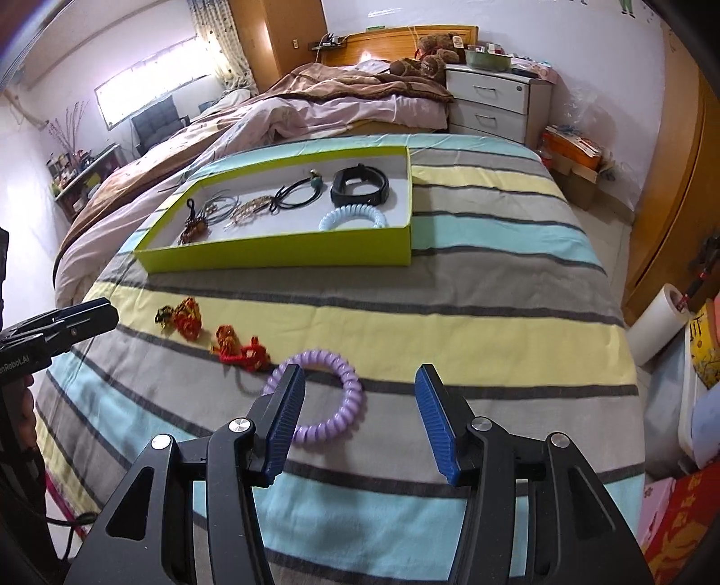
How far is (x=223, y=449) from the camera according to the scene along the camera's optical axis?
6.3 cm

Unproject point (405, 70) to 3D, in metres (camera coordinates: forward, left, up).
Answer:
(0.985, -0.231, 1.131)

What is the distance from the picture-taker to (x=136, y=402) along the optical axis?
0.15 metres

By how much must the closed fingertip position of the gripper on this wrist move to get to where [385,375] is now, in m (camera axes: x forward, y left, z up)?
(0.014, -0.014, -0.003)

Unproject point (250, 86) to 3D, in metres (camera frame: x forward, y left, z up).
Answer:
(1.961, 1.054, 2.125)

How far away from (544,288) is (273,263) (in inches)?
7.75

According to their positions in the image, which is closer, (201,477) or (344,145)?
(201,477)

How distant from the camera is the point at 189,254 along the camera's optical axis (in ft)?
0.67

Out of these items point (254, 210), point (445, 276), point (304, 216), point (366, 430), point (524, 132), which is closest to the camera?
point (366, 430)

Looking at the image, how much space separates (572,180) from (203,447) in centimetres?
149.7

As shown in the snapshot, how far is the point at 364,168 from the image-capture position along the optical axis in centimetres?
25.8

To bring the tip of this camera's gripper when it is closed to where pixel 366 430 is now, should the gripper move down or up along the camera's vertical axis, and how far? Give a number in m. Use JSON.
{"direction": "down", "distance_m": 0.027}

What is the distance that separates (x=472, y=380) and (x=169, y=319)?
21.9cm

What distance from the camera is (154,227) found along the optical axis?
0.25m

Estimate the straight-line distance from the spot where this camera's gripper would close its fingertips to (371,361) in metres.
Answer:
0.02

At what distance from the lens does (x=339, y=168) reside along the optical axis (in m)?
0.28

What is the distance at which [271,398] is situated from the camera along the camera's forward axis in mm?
91

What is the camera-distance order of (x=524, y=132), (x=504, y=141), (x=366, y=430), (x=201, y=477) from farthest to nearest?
(x=524, y=132) > (x=504, y=141) > (x=366, y=430) > (x=201, y=477)

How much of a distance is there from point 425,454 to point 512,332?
0.09 meters

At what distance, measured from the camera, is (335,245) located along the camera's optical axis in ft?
0.59

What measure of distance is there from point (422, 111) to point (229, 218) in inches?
41.51

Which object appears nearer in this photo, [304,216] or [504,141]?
[304,216]

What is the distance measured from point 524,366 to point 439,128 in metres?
1.26

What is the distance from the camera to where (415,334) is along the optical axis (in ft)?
0.51

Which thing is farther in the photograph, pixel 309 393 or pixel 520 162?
pixel 520 162

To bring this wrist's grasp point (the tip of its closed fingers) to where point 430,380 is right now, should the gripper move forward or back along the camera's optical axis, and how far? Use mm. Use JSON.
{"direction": "back", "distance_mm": 26}

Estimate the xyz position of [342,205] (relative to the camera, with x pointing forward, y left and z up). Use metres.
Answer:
(0.238, 0.014, 0.086)
